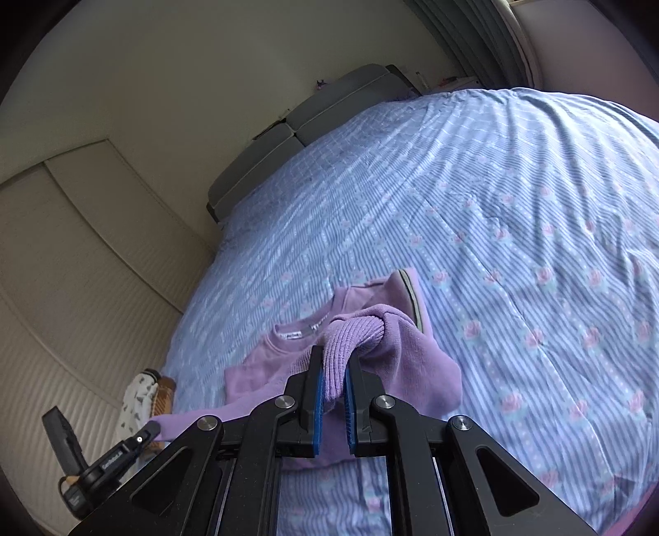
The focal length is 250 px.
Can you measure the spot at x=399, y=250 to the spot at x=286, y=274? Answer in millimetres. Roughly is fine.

254 millimeters

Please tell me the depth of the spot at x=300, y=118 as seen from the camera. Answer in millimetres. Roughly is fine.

1592 millimeters

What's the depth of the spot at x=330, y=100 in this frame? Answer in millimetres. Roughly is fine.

1491 millimeters

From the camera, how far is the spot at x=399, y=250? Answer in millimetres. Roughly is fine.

372 millimeters

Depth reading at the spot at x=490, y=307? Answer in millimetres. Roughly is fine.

228 millimeters

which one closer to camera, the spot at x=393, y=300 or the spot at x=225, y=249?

the spot at x=393, y=300

